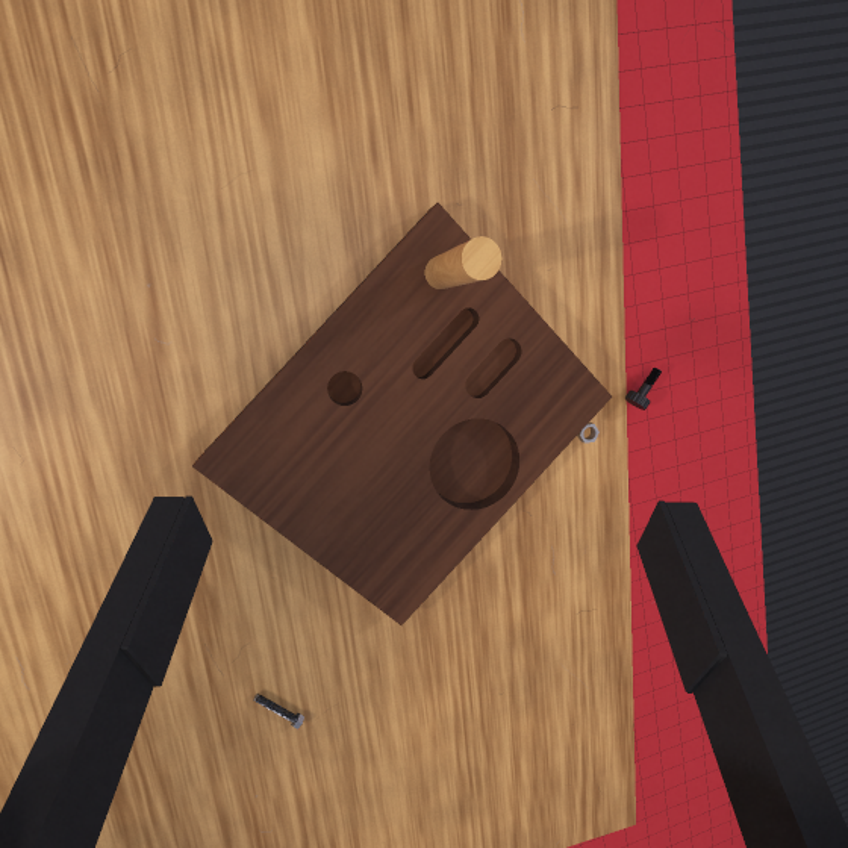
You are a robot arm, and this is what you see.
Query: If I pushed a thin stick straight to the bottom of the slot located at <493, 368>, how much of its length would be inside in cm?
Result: 0.7
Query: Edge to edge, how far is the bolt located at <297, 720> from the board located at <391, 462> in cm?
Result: 7.1
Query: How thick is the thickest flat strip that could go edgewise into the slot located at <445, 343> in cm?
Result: 1.0
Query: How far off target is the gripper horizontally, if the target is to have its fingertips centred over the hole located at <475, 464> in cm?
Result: 6.1
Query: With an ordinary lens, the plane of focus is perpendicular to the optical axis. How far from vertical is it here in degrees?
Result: 73
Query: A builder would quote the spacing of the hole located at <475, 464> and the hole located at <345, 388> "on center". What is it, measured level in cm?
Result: 7.2
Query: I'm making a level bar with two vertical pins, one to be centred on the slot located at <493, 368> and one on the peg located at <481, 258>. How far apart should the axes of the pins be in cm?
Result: 4.9
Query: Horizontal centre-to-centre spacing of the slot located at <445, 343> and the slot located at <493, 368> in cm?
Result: 2.6
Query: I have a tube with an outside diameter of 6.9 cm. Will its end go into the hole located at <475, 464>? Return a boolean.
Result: false
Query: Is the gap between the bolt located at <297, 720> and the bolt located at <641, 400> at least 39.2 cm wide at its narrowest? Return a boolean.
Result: false
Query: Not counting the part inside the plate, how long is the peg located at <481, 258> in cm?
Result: 5.6
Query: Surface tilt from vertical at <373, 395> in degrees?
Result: 90
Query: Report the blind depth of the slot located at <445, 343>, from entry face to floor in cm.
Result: 0.9
